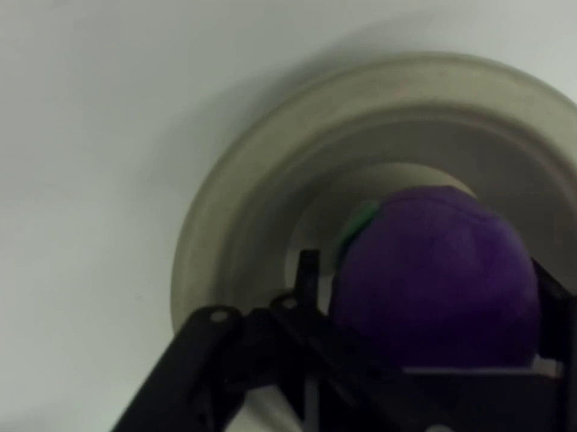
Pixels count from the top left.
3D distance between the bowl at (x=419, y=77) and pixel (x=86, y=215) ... 12.9 cm.
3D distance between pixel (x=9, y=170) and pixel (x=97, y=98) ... 4.2 cm.
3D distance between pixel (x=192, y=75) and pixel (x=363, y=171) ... 7.2 cm.
